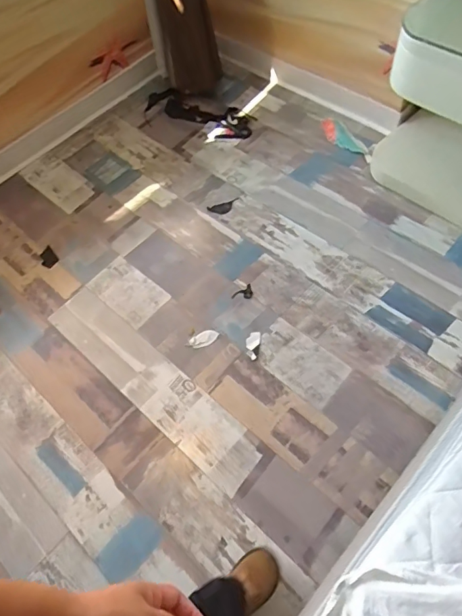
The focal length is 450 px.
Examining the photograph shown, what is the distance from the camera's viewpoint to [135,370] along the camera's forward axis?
51.92 inches

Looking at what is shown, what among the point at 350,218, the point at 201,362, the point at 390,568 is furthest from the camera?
the point at 350,218

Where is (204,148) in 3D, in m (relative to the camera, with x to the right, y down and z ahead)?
(-0.103, -0.612, 1.731)

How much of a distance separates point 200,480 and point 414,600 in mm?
652

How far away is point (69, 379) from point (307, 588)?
826mm

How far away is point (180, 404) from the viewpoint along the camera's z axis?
1266 mm

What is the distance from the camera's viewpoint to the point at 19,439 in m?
1.231

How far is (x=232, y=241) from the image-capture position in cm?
152.1

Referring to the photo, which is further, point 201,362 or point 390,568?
point 201,362

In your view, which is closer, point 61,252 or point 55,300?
point 55,300

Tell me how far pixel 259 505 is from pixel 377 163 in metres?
1.171

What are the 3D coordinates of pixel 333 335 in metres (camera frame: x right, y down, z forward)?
(0.300, 0.080, 1.320)

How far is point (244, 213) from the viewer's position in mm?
1579

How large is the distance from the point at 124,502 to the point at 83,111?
4.826 feet

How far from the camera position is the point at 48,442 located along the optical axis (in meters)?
1.223

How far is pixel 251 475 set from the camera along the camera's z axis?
1157mm

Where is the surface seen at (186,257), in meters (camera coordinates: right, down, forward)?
(-0.149, -0.172, 1.514)

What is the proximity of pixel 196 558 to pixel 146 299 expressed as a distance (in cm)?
74.9

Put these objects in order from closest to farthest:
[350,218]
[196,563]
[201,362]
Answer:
[196,563], [201,362], [350,218]

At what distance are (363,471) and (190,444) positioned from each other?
1.478 ft

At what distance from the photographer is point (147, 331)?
1.384 m

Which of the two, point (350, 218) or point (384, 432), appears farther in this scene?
point (350, 218)

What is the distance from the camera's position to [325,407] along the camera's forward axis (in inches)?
48.21
